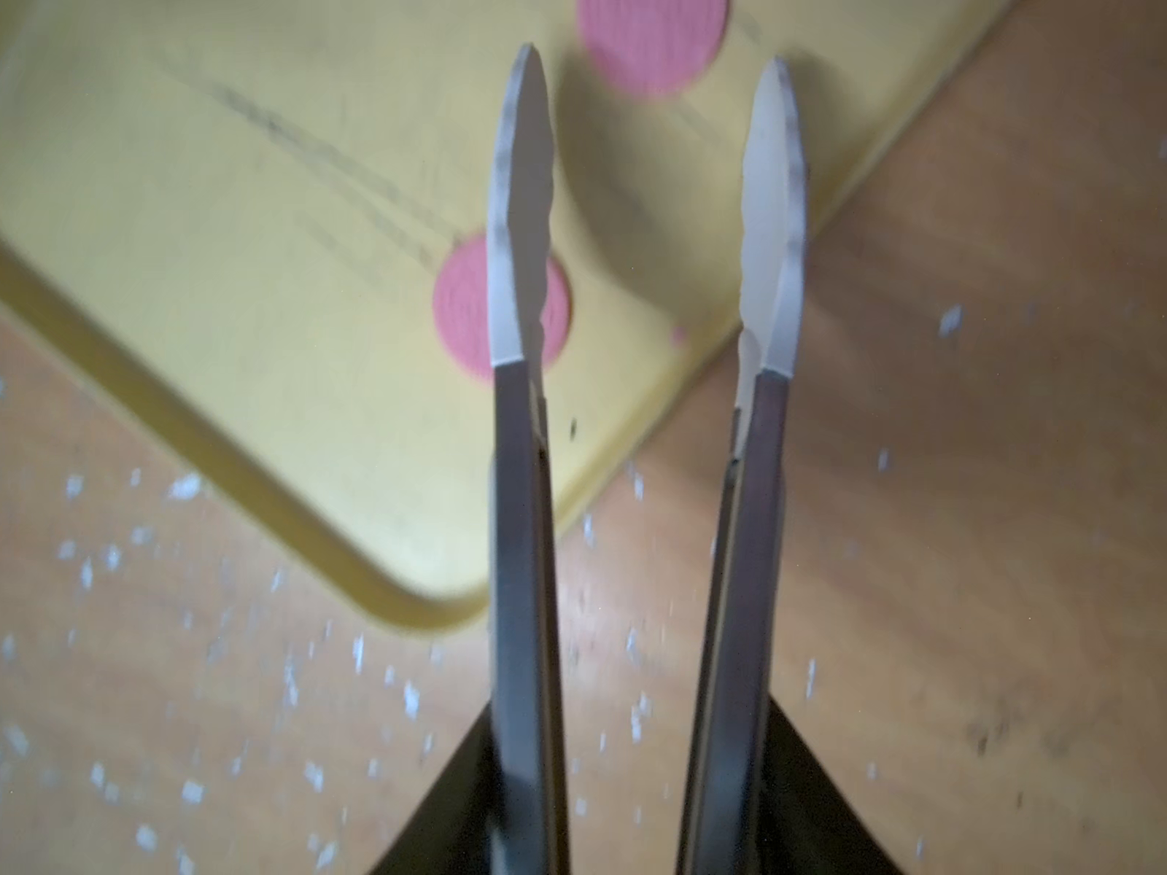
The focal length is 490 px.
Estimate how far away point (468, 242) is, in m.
0.15
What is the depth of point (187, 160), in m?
0.15
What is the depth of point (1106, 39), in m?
0.14
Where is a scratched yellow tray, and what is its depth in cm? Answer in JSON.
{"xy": [203, 177], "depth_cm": 15.1}
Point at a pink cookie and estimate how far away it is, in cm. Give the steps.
Pixel: (650, 41)
Opposite edges: (586, 48), (718, 48)
Apparent size = 718 - 586 = 132 px
True size: about 3.8 cm
Distance from the camera = focal length * true size / apparent size = 490 * 3.8 / 132 = 14.1 cm
